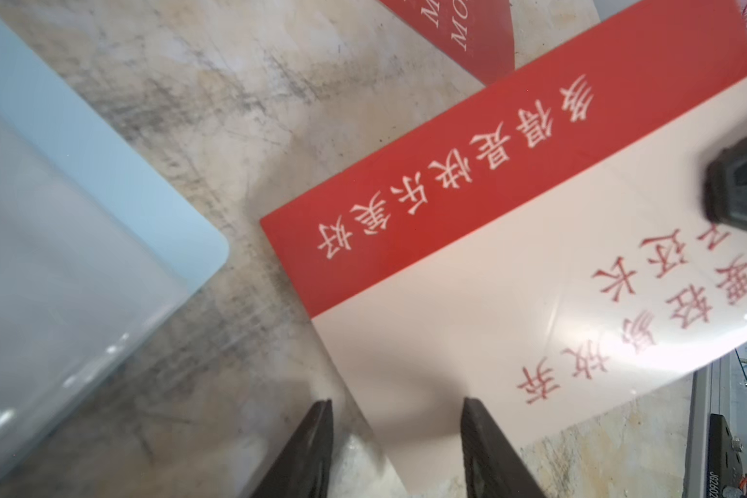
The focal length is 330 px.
Query: distance left right from fingers to the red-and-white card at 508,264 in metres? Digits only. Count right as positive.
Result: +0.029
Query: In the wrist-mounted camera's picture, how far above or below the tool's aim does the red-and-white card at 508,264 appear in metres? Digits only. Use signs: + is up.
Result: +0.043
Query: Robot, how far forward along the approach axis is the red-and-white card at 508,264 from your fingertips in metres? Digits only.
Result: 0.011
